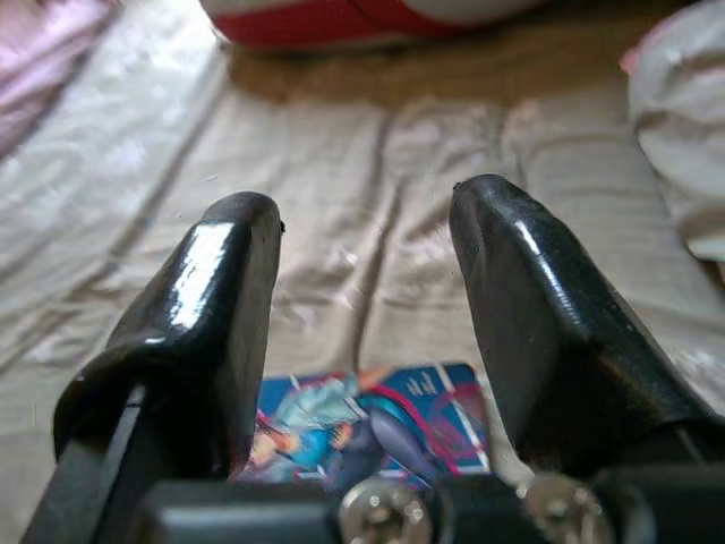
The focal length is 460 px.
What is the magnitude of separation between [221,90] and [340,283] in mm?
443

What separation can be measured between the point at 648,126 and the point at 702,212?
0.395 ft

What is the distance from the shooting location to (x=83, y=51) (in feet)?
2.823

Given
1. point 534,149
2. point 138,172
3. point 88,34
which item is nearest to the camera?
point 534,149

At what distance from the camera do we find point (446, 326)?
37.3 centimetres

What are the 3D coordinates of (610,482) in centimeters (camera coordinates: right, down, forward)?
(3.0, 2.6, 5.4)

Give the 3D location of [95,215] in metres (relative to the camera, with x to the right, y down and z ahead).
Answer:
(-0.329, -0.066, 0.567)

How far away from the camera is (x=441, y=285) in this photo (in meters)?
0.399

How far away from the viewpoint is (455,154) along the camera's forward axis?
0.504 metres

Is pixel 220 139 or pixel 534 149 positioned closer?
pixel 534 149

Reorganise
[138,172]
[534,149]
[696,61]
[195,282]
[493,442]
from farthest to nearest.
[138,172] > [534,149] > [696,61] > [493,442] > [195,282]

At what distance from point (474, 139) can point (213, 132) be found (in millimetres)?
355

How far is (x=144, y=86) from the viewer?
2.477 ft

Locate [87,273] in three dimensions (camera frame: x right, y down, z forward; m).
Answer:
(-0.300, 0.006, 0.503)

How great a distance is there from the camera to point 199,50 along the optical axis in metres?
0.791

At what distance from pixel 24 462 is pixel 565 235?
1.545 feet

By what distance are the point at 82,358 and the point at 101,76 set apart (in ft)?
1.986

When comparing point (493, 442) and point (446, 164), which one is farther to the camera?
point (446, 164)

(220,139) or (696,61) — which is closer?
(696,61)

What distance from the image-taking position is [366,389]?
348mm

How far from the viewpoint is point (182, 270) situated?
6.4 centimetres

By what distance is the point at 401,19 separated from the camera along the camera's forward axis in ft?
1.924

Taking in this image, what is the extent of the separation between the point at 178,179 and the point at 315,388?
0.361m
